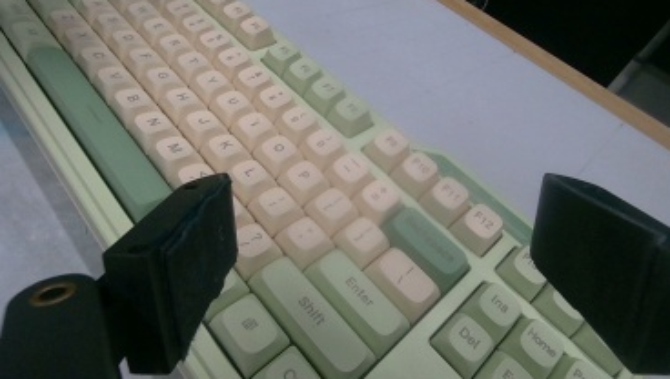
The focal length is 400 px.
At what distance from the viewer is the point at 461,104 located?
0.30m

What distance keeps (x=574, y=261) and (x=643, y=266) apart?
17 millimetres

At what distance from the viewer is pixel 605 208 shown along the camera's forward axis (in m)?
0.07

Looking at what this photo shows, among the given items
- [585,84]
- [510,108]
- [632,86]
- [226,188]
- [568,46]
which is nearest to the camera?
[226,188]

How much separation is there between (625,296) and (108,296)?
0.295ft

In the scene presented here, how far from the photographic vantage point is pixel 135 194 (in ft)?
0.51

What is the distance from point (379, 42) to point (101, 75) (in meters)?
0.22

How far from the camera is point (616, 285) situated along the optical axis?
7.1cm

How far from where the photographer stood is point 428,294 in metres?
0.15

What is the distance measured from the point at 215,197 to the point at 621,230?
0.08m

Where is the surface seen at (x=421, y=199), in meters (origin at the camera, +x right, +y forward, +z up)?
(0.040, 0.180, -0.005)

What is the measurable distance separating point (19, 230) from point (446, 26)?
1.222 ft

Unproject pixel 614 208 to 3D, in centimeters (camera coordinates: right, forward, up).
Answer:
(5.3, 7.3, -0.4)

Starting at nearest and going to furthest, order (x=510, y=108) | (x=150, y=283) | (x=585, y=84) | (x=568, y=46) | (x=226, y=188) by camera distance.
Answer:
(x=150, y=283), (x=226, y=188), (x=510, y=108), (x=585, y=84), (x=568, y=46)

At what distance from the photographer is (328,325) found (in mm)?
135

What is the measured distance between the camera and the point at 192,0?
256 millimetres

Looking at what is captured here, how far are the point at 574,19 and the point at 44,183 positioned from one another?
1783 millimetres

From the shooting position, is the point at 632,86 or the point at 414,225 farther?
the point at 632,86

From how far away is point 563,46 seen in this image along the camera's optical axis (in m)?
1.52

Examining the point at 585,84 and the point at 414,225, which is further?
the point at 585,84

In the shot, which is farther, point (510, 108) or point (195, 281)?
point (510, 108)

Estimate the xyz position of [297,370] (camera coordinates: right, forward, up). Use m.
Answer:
(-0.012, 0.125, -0.057)

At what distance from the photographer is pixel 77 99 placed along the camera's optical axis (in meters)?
0.18
